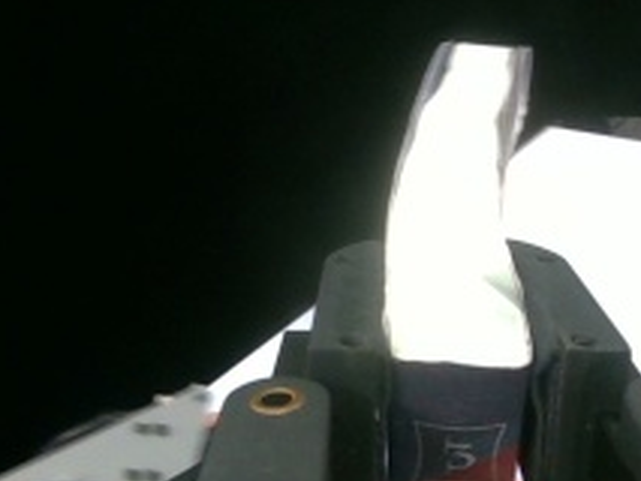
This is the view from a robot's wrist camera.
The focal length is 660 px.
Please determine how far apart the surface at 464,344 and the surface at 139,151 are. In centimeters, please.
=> Approximately 115.0 cm
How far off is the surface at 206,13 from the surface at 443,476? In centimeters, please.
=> Approximately 119.5 cm
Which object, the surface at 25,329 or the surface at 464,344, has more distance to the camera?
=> The surface at 25,329
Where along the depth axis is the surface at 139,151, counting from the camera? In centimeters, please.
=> Approximately 116.8 cm
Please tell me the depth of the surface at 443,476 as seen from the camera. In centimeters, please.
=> Approximately 8.3 cm
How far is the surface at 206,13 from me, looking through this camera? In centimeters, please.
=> Approximately 117.7 cm
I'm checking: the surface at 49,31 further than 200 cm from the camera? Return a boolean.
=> False
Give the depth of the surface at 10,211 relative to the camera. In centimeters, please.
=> Approximately 109.0 cm
